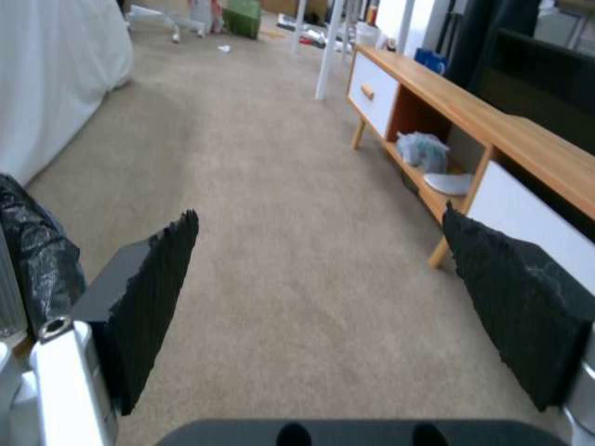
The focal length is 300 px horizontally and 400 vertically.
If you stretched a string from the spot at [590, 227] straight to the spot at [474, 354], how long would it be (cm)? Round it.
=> Taking depth into account, the spot at [590, 227] and the spot at [474, 354] are 34 cm apart.
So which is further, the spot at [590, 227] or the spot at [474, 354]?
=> Checking the spot at [590, 227] against the spot at [474, 354], the farther from the camera turns out to be the spot at [474, 354].
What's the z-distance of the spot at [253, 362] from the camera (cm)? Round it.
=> The range from the camera to the spot at [253, 362] is 66 cm.
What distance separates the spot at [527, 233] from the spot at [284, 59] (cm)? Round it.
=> The spot at [527, 233] and the spot at [284, 59] are 234 cm apart.
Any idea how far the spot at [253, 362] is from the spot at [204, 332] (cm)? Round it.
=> Straight-line distance, the spot at [253, 362] to the spot at [204, 332]: 13 cm.
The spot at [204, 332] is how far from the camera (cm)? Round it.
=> The depth of the spot at [204, 332] is 68 cm.
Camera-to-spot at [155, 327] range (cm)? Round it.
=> Along the camera's viewing axis, the spot at [155, 327] is 9 cm out.
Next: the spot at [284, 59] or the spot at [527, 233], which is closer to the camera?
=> Of the two, the spot at [284, 59] and the spot at [527, 233], the one nearest the camera is the spot at [527, 233].
